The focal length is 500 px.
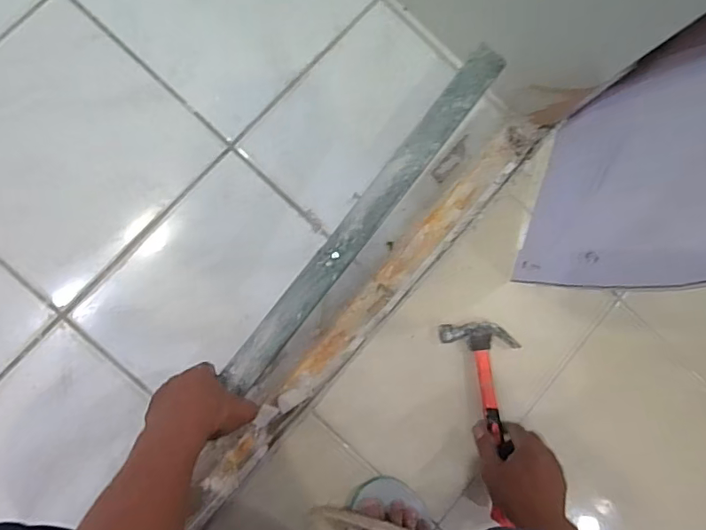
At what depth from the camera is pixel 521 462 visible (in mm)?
539

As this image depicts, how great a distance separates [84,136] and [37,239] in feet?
0.468

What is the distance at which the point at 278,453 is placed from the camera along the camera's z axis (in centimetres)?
62.5

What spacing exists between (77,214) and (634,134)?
26.68 inches

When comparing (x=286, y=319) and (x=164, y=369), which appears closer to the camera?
(x=286, y=319)

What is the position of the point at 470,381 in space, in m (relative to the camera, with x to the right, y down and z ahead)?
(0.153, 0.152, 0.653)

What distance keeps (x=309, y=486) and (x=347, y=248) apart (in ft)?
0.997

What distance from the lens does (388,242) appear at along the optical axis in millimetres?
680

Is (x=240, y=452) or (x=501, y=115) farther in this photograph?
(x=501, y=115)

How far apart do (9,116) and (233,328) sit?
0.380 metres

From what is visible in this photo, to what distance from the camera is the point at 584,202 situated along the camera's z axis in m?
0.595

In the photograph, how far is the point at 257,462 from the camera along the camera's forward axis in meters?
0.625

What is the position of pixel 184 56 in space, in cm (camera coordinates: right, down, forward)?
(-22.5, -27.8, 67.2)

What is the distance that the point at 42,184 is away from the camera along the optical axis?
628 mm

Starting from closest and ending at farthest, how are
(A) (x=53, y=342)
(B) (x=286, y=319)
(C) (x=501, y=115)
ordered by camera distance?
1. (B) (x=286, y=319)
2. (A) (x=53, y=342)
3. (C) (x=501, y=115)

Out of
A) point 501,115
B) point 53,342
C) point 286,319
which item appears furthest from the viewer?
point 501,115

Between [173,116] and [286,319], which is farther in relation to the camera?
[173,116]

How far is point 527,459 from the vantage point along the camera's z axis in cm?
54.2

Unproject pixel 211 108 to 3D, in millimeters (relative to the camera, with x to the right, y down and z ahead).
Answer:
(-188, -208, 669)

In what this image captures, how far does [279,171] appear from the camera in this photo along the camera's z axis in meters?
0.676

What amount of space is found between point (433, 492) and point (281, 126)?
0.520 m

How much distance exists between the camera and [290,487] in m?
0.619

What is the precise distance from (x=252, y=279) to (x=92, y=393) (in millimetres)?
238
